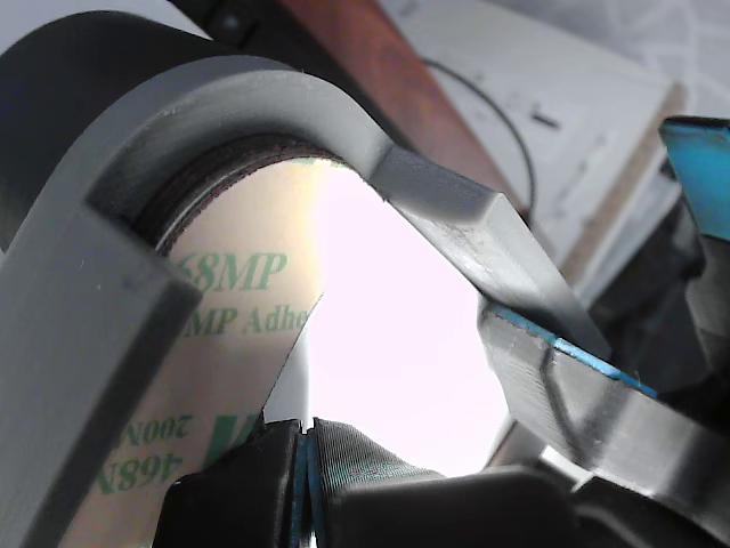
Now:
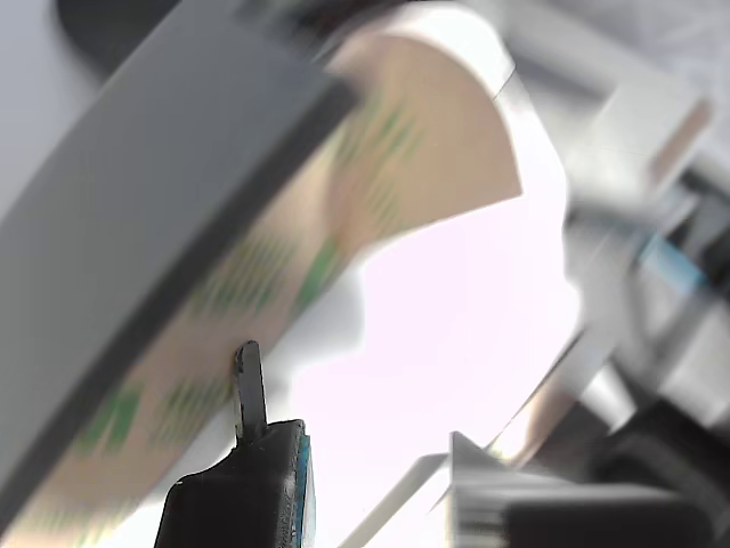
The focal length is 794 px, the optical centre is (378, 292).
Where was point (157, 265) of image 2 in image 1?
[41, 487]
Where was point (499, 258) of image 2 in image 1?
[410, 369]
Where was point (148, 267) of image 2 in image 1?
[35, 488]
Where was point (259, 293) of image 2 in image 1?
[162, 462]
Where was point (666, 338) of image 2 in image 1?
[588, 426]
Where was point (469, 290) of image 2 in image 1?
[384, 405]
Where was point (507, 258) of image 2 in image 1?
[420, 367]
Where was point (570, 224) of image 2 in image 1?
[485, 318]
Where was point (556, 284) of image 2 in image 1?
[483, 373]
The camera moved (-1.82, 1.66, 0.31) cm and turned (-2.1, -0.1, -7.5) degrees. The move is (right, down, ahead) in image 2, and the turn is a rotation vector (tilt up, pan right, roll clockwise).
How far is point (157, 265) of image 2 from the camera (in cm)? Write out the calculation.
Same point in image 1: (41, 487)
Lens distortion: too large to triangulate
Estimated depth ≈ 7.5 cm
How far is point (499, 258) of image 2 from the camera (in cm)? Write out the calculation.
Same point in image 1: (410, 369)
Lens distortion: small
With the camera's turn undone = (410, 369) rotated by (2.1, 0.1, 7.5) degrees = (403, 343)
Shift in x = 403 - 499 = -96 px
Pixels from centre = 403 - 378 = 25 px
Depth = (focal length * move right - pixels from centre * move ahead) / shift = (794 * (-1.82) - 25 * 0.31) / (-96) = (-1445.08 - 7.75) / (-96) = -1452.83 / (-96) = 15.1 cm
